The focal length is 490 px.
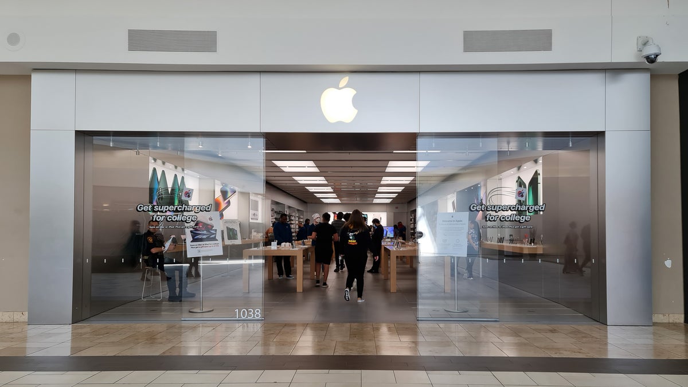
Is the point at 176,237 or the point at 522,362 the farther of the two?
the point at 176,237

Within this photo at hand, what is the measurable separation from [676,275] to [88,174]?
804 centimetres

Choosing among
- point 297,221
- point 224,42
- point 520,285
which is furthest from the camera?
point 297,221

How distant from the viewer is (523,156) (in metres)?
7.29

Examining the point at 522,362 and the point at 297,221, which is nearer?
the point at 522,362

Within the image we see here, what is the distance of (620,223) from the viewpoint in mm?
6250

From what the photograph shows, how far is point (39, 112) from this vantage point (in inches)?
250

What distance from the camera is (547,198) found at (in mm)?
7363

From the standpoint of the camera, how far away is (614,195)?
6281 mm

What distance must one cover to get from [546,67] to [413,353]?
3.99 m

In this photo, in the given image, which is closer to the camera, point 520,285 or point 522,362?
point 522,362

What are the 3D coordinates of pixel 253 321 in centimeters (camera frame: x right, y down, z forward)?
(-119, 169, 645)

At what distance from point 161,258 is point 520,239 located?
5278 mm

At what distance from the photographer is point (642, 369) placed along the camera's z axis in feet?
14.4

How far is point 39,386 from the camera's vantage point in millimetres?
3928

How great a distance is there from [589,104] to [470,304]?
119 inches

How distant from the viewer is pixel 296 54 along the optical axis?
6.16m

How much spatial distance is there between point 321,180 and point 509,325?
11.3m

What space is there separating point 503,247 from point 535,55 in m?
2.63

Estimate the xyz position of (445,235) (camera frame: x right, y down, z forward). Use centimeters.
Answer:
(137, 56, 661)

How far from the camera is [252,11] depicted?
20.6ft

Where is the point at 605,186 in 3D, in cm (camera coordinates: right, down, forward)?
(336, -9, 630)

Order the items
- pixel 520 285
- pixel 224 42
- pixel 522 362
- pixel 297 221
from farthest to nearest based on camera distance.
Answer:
1. pixel 297 221
2. pixel 520 285
3. pixel 224 42
4. pixel 522 362
